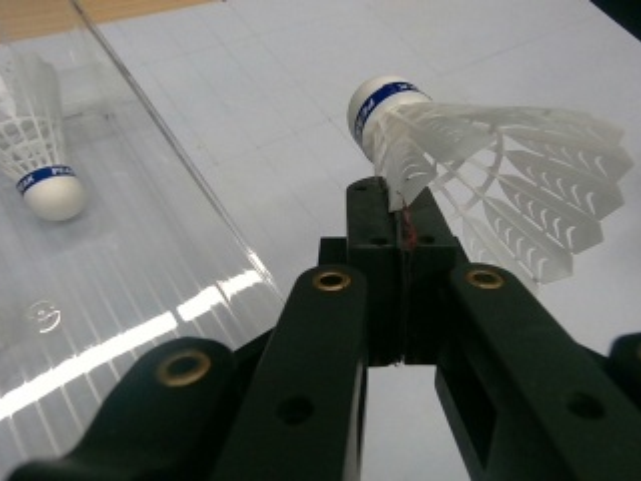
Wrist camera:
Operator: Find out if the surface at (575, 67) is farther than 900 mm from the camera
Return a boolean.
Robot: false
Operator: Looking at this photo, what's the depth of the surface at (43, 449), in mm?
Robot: about 193 mm
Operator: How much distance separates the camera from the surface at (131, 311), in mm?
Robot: about 228 mm
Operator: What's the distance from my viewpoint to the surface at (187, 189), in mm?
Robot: about 270 mm
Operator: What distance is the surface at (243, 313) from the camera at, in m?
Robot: about 0.236 m
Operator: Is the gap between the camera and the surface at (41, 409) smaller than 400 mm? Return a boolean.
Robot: true
